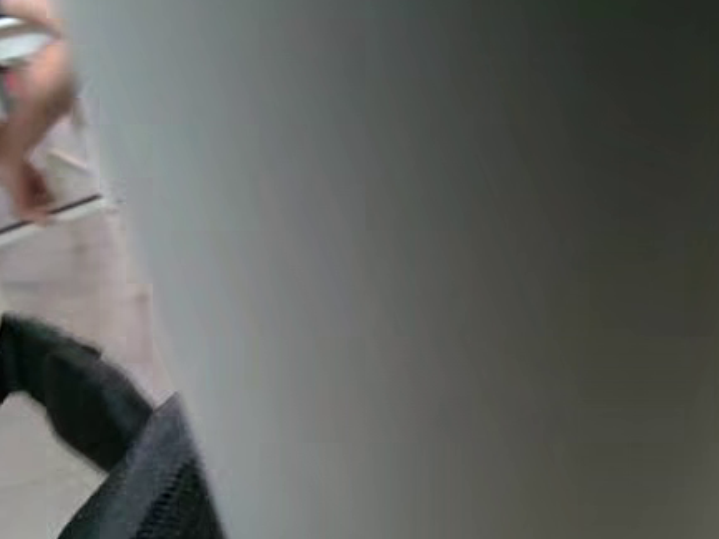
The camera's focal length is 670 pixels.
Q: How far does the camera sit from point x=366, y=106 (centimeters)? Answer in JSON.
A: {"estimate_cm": 3.9}
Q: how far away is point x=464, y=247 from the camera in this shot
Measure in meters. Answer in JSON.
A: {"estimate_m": 0.042}
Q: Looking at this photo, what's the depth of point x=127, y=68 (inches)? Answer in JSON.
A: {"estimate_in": 1.7}
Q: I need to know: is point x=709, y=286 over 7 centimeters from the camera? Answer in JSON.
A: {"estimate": false}
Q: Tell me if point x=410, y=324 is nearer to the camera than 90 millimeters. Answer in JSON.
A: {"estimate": true}
